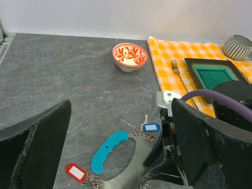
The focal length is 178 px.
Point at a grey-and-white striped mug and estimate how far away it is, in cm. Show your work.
Pixel: (238, 46)
Opposite edges: (236, 59), (247, 38)
Apparent size = sqrt((247 - 236)^2 + (59 - 38)^2) = 24 px
Actual size: about 10.2 cm
Depth = focal length * actual size / apparent size = 178 * 10.2 / 24 = 75.6 cm
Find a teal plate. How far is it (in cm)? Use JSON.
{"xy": [213, 73], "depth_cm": 64.0}
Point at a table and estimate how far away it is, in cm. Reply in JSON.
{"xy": [66, 75], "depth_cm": 54.3}
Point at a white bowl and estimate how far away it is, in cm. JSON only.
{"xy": [129, 55], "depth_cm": 61.4}
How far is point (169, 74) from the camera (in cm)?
60.5
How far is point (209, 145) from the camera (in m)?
0.085
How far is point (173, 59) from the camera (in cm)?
66.6
